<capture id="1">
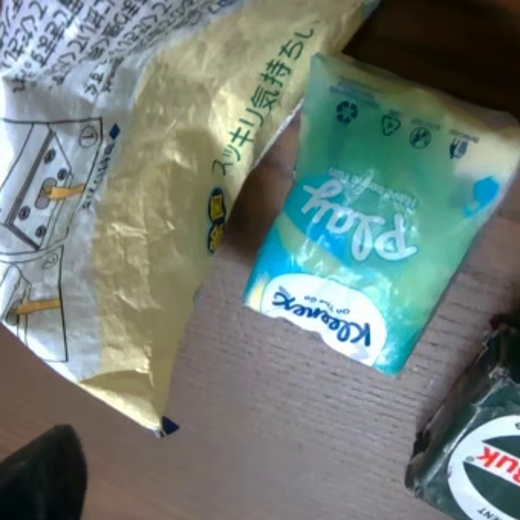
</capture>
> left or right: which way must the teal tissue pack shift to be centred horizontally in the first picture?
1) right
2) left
2
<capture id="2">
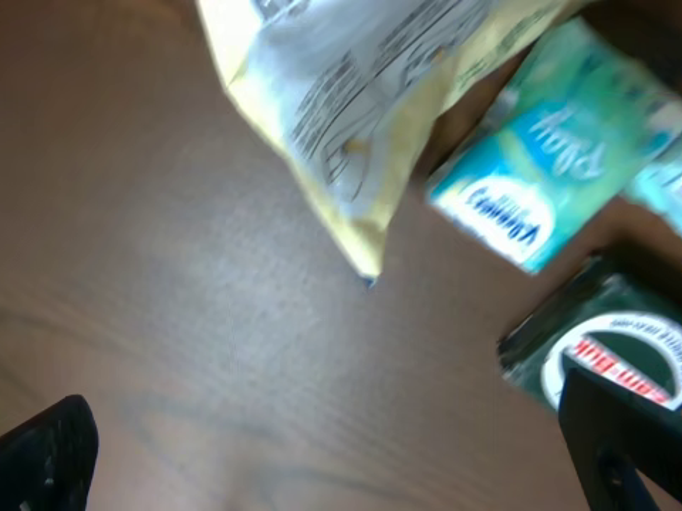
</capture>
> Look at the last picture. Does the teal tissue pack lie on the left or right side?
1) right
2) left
1
